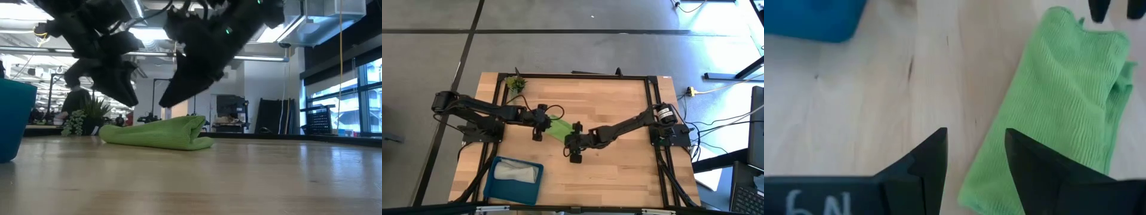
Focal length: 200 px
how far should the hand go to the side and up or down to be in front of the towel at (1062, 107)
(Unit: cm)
Right 7.7cm / up 0.0cm
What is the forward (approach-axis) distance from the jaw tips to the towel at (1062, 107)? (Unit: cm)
5.2cm
